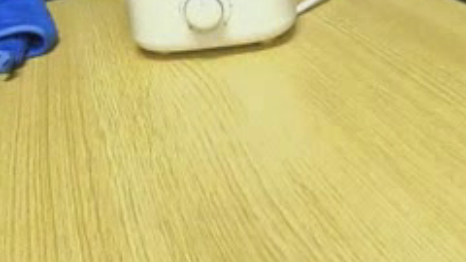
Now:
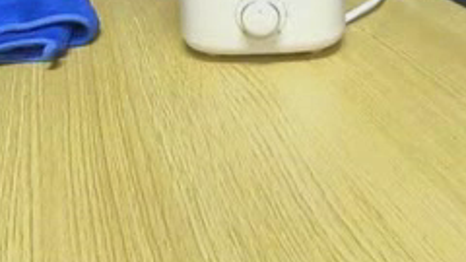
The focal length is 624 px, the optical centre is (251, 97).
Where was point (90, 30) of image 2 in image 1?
[47, 40]
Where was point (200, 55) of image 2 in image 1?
[150, 54]
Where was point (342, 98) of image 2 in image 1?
[291, 85]
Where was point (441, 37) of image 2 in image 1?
[400, 19]
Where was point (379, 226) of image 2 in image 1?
[314, 208]
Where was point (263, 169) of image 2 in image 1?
[200, 160]
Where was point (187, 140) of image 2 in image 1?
[129, 137]
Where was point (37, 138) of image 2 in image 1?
out of view
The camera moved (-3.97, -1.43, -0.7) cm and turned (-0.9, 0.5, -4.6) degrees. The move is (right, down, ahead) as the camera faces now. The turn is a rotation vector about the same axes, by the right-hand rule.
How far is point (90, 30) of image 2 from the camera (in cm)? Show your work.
Same point in image 1: (47, 40)
Lens distortion: too large to triangulate
Depth by eye ~ 56.2 cm
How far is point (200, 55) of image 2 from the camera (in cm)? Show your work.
Same point in image 1: (150, 54)
Lens distortion: too large to triangulate
Depth by eye ~ 52.9 cm
